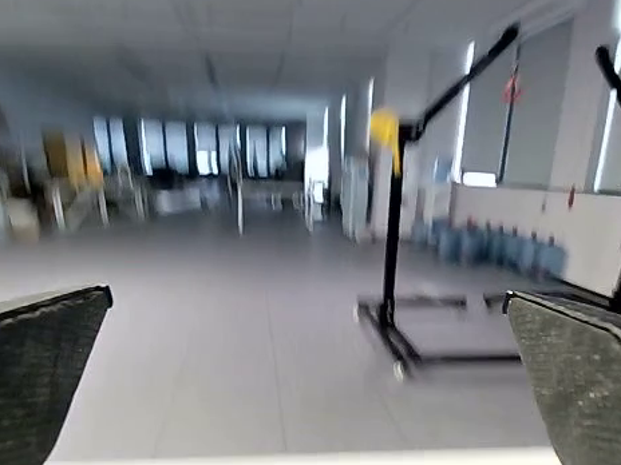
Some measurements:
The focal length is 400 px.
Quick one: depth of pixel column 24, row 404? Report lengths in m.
Roughly 0.065m
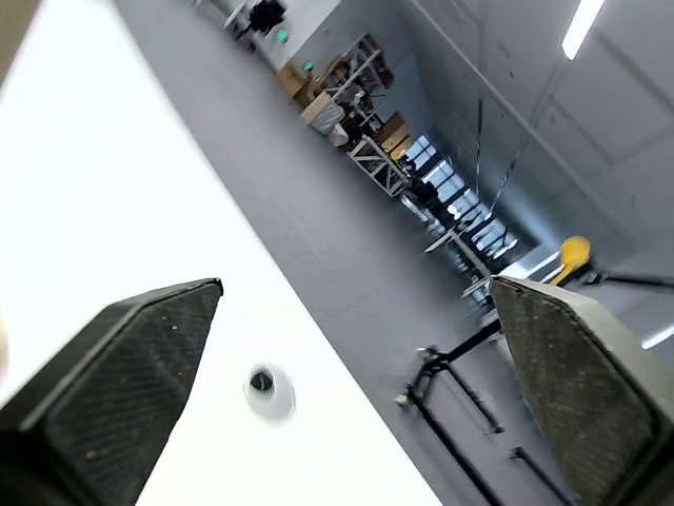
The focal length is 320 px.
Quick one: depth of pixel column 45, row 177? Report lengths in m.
Roughly 0.301m
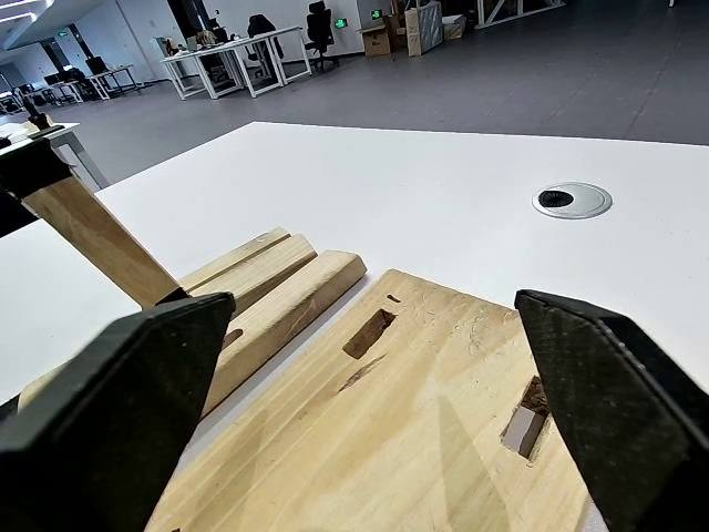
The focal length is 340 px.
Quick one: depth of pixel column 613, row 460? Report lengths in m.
Roughly 0.060m
